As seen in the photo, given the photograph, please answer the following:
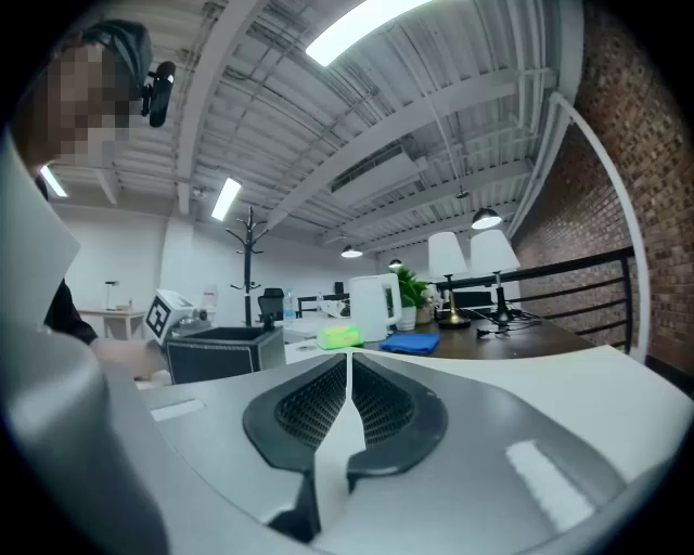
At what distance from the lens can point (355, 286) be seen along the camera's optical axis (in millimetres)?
590

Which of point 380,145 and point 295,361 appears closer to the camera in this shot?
point 295,361

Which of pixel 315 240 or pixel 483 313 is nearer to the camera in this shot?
pixel 483 313

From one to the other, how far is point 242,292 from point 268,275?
0.73m

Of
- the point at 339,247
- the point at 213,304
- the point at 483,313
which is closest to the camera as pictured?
the point at 483,313

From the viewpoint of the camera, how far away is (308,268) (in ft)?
15.00

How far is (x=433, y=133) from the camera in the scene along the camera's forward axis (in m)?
1.76

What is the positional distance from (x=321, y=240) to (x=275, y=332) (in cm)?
509.5

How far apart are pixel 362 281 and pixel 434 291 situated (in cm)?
41.7

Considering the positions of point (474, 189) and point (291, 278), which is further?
point (291, 278)

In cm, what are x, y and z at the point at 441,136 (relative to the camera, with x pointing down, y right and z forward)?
(-203.4, 136.1, 177.3)

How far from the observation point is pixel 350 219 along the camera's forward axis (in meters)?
4.39

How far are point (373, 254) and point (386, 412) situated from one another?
17.625 ft

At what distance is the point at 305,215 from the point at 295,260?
4.107 ft

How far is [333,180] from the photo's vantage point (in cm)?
282.5

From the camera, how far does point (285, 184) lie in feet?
9.31

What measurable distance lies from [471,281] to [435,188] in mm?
2738

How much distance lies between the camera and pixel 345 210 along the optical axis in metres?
3.92

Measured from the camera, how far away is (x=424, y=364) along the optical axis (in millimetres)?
301

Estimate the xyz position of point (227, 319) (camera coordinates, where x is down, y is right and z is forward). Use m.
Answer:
(0.980, -2.674, 3.050)

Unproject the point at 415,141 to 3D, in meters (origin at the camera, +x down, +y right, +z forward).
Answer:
(-1.983, 0.994, 1.935)

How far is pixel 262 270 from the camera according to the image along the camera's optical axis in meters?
3.72

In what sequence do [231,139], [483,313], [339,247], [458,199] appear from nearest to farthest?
[483,313], [231,139], [458,199], [339,247]
